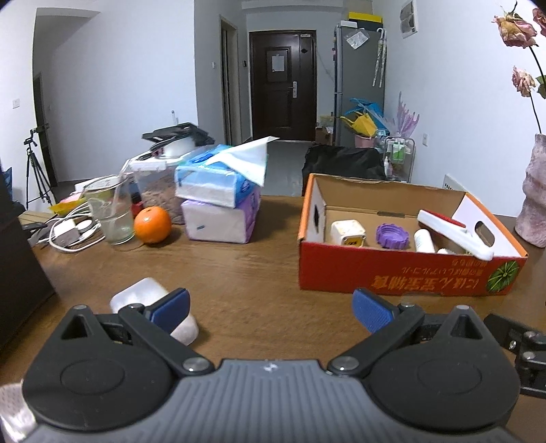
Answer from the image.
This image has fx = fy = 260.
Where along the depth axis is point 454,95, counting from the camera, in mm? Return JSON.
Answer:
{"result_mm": 1031}
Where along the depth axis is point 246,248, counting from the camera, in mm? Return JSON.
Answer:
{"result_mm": 380}
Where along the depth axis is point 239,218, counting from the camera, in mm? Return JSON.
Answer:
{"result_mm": 368}
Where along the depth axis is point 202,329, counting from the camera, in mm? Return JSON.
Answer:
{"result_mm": 251}
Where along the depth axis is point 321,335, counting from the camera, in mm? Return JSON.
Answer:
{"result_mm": 242}
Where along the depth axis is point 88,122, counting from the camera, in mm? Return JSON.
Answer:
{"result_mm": 2472}
